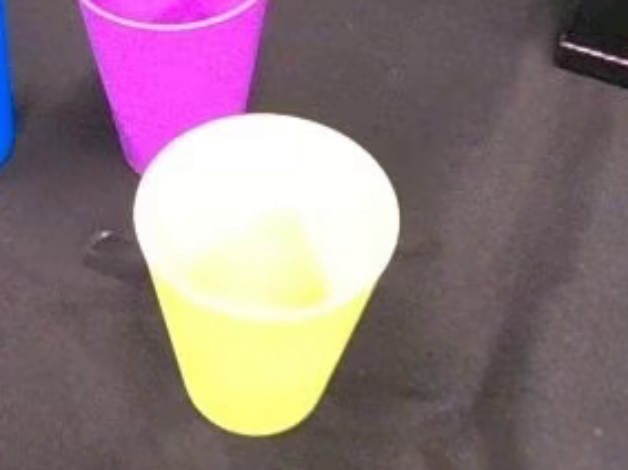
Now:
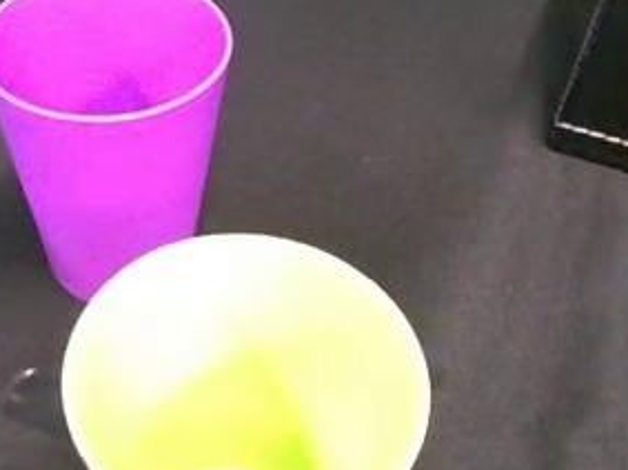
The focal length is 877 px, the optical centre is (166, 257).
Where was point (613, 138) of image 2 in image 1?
[611, 57]
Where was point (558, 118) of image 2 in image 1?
[563, 39]
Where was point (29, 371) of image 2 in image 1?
[104, 233]
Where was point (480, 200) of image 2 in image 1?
[489, 108]
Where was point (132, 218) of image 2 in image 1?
[190, 109]
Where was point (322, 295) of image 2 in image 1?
[329, 161]
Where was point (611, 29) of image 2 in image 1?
out of view
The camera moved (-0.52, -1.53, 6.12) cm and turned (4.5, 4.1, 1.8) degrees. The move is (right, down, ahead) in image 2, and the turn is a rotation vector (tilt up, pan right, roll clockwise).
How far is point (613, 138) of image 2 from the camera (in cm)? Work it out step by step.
Match in image 1: (611, 57)
Lens distortion: small
Corrected for the turn = (611, 57) rotated by (-4.5, -4.1, -1.8) degrees = (524, 121)
Disparity in x = 524 − 613 = -89 px
Pixels from centre = 524 − 166 = 358 px
Depth = (focal length × move right − pixels from centre × move ahead) ÷ disparity = (877 × (-0.52) − 358 × 6.12) ÷ (-89) = (-456.04 − 2190.96) ÷ (-89) = -2647 ÷ (-89) = 29.7 cm
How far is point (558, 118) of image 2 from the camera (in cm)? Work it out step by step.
Match in image 1: (563, 39)
Lens distortion: small
Corrected for the turn = (563, 39) rotated by (-4.5, -4.1, -1.8) degrees = (478, 105)
Disparity in x = 478 − 558 = -80 px
Pixels from centre = 478 − 166 = 312 px
Depth = (focal length × move right − pixels from centre × move ahead) ÷ disparity = (877 × (-0.52) − 312 × 6.12) ÷ (-80) = (-456.04 − 1909.44) ÷ (-80) = -2365.48 ÷ (-80) = 29.6 cm
